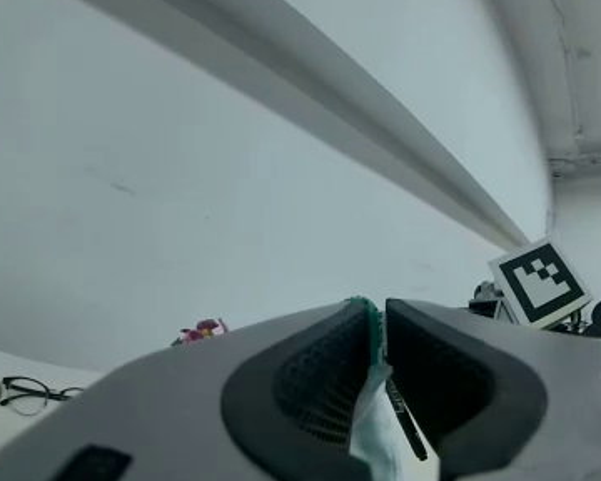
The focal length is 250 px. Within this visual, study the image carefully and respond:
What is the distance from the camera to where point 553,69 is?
4.048 ft

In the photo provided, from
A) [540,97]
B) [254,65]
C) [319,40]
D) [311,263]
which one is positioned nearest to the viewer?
[319,40]

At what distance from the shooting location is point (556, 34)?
903 mm

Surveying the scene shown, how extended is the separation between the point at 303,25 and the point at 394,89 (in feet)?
0.985

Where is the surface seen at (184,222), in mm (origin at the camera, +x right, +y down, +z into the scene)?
(-245, -29, 544)

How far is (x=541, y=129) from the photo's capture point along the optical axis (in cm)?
210.1

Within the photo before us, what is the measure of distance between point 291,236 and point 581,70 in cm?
336.2

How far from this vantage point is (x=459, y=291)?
4.191 feet

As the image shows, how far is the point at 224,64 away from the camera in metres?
0.504

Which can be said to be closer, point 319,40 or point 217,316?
point 319,40

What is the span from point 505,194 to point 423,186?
30.10 inches

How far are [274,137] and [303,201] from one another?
0.181 metres

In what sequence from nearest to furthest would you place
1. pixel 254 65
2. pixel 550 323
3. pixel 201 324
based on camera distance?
pixel 550 323, pixel 201 324, pixel 254 65

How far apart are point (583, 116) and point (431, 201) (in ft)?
10.975

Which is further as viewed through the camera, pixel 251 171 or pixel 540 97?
pixel 540 97

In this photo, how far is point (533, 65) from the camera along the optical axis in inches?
52.80

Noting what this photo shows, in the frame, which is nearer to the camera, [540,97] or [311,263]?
[311,263]

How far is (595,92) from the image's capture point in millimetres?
1264

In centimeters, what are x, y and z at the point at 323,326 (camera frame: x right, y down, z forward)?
(0.8, 3.3, 9.8)

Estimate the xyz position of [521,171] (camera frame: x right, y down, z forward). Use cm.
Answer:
(173.3, -47.4, 144.5)

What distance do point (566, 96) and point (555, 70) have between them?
0.457 metres

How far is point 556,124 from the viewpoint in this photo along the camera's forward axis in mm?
1876

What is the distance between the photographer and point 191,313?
57.9 centimetres
